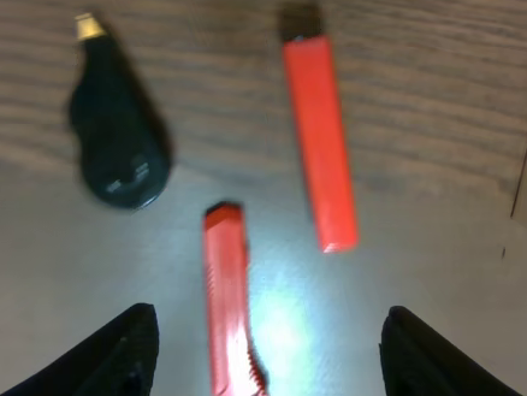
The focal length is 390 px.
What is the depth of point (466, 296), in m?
0.253
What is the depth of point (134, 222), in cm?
22.7
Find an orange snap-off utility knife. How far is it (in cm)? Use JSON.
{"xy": [306, 41], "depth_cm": 17.7}
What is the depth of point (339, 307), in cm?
25.1
